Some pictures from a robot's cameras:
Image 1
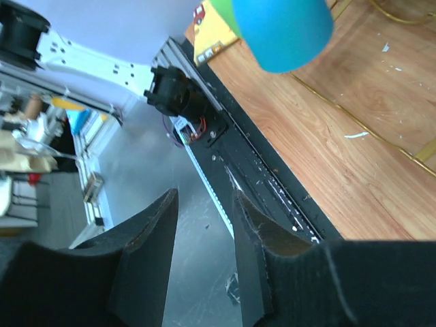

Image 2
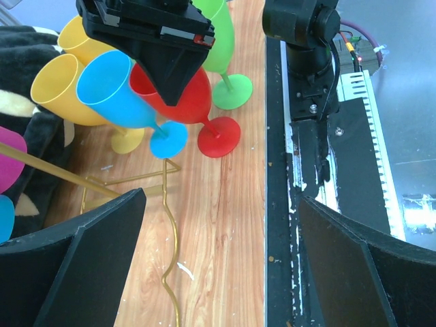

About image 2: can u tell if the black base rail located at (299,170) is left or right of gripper Right
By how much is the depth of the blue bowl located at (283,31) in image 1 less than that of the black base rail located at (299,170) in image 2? 14.5 cm
